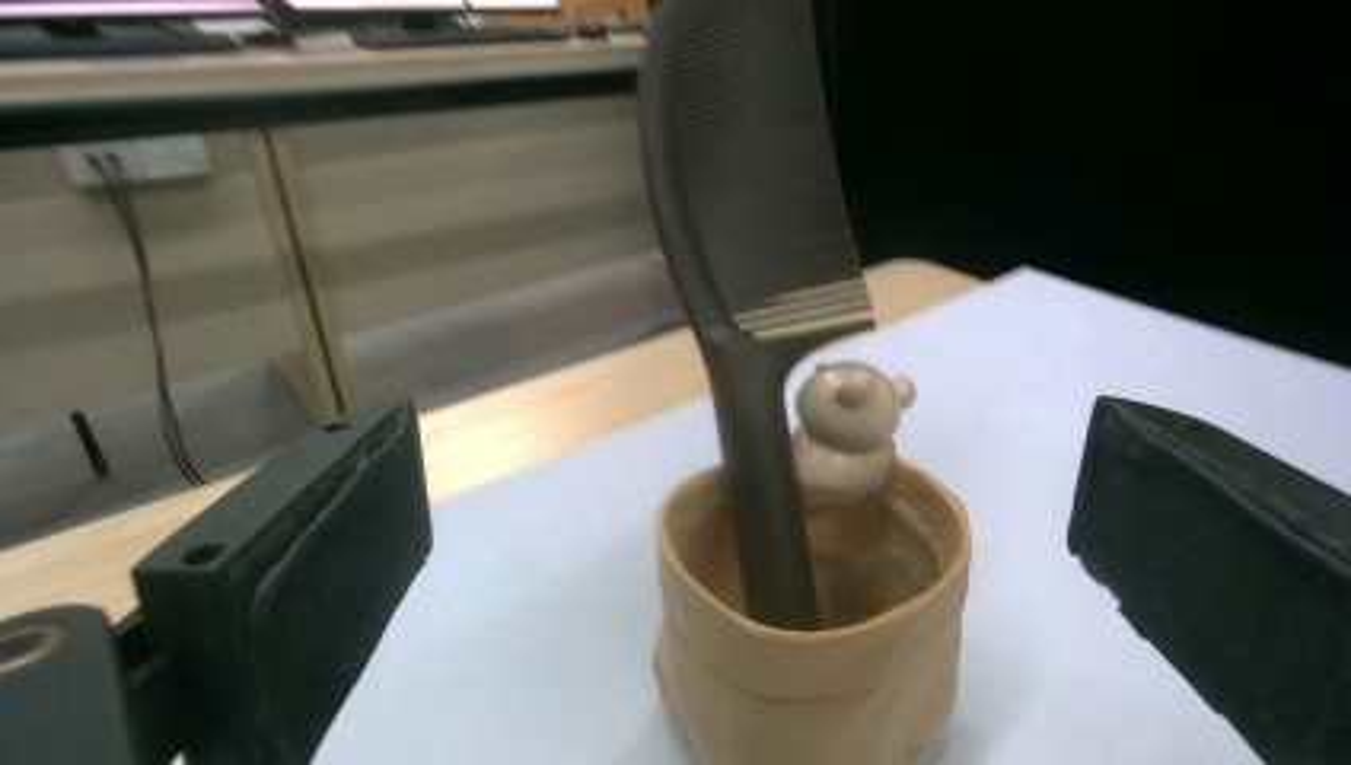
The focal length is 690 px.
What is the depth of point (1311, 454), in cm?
32.2
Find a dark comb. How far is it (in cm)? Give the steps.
Position in the image: (750, 240)
Edges: (694, 324), (866, 290)
Apparent size = √((866 − 694)² + (324 − 290)²) = 175 px
True size ≈ 4.5 cm
Distance = focal length × true size / apparent size = 690 × 4.5 / 175 = 17.7 cm
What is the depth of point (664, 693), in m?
0.19
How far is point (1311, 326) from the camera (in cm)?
70.9
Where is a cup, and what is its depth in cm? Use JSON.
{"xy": [814, 674], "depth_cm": 14.0}
